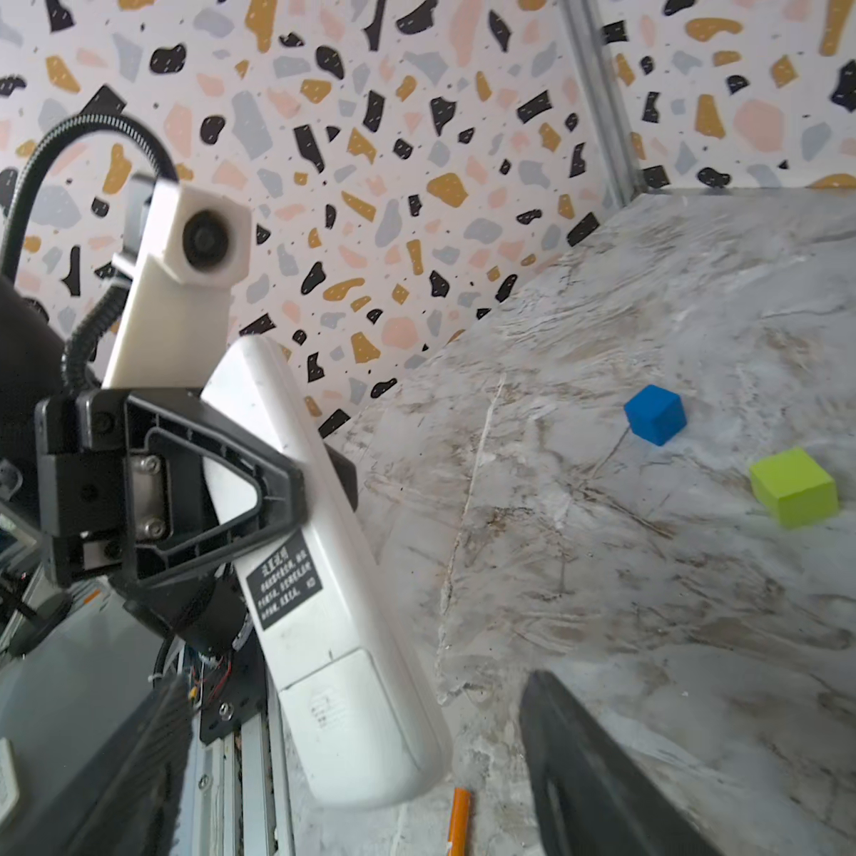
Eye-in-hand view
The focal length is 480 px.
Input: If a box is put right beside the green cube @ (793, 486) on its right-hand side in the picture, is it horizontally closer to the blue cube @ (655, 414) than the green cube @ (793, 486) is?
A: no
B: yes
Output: A
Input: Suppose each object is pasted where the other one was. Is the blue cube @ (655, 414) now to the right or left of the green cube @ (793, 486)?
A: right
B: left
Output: A
